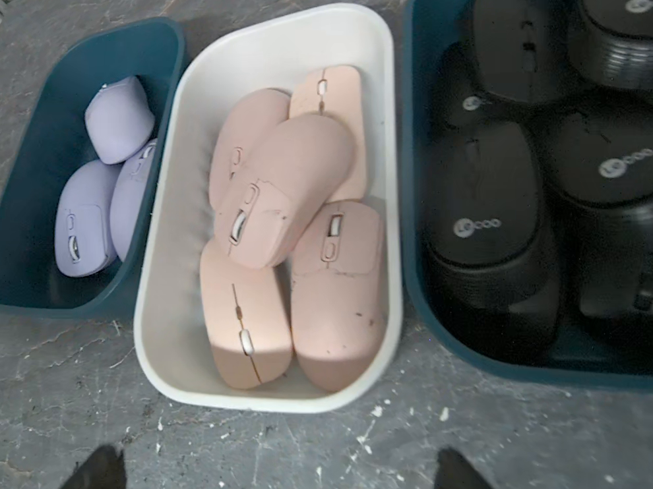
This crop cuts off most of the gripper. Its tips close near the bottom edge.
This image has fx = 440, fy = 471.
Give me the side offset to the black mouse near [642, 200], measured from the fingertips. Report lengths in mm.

Right 155 millimetres.

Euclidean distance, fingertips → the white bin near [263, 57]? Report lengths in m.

0.290 metres.

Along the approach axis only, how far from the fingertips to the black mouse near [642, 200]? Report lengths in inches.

4.5 inches.

